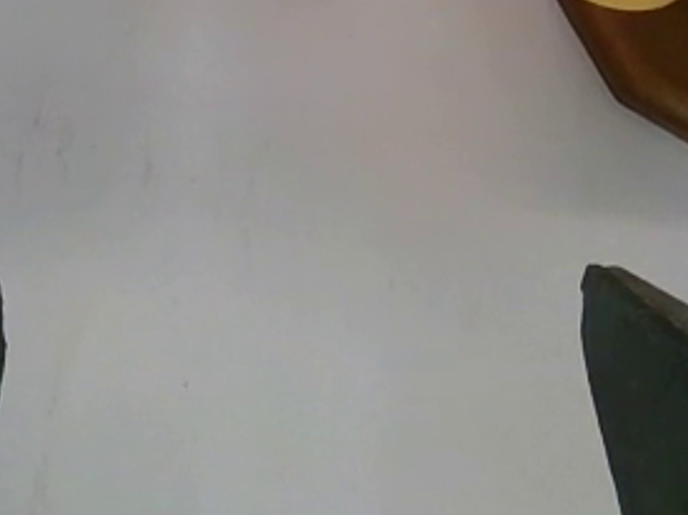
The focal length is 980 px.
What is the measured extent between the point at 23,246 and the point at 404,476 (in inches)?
6.49

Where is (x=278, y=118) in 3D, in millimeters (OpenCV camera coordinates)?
(-27, -57, 394)

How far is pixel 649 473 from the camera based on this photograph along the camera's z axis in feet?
0.41

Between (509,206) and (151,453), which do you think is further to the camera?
(509,206)

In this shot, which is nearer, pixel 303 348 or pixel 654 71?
pixel 303 348

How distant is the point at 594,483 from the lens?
386 mm

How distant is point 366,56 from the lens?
0.41 meters

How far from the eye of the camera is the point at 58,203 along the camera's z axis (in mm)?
365

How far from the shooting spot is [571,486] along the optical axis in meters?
0.38

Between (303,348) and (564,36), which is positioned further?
(564,36)

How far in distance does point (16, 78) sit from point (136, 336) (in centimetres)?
11.2

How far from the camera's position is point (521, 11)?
1.420 feet

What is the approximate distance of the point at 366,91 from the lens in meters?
0.41

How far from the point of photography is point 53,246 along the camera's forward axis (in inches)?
14.20

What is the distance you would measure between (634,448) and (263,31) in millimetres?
305

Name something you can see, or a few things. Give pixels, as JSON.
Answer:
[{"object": "wine glass rack", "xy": [661, 68]}]

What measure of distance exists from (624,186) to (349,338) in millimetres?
141

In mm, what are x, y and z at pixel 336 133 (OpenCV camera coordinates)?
(-3, -51, 398)
